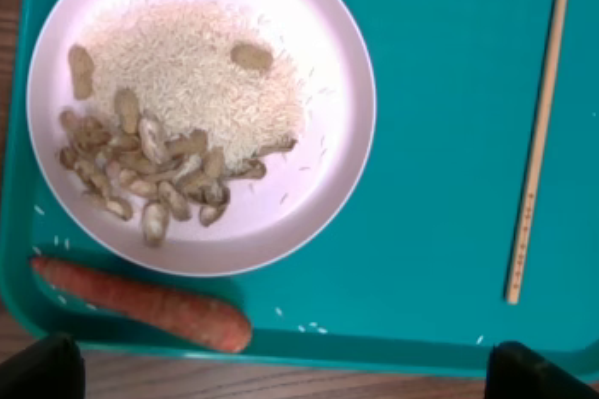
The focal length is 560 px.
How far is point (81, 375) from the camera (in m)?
0.097
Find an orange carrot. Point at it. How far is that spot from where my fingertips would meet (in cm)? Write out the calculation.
Where the fingertips would meet: pixel (281, 363), depth ≈ 9.5 cm
Orange carrot: pixel (195, 318), depth ≈ 30.2 cm
Forward = object depth - fingertip depth = 30.2 - 9.5 = 20.7 cm
Right of the fingertips ≈ -4.9 cm
Down from the fingertips ≈ 4.9 cm
Distance = √(forward² + right² + down²) = √(20.7² + (-4.9)² + 4.9²) = 21.8 cm
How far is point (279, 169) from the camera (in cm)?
32.4
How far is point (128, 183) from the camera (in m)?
0.303
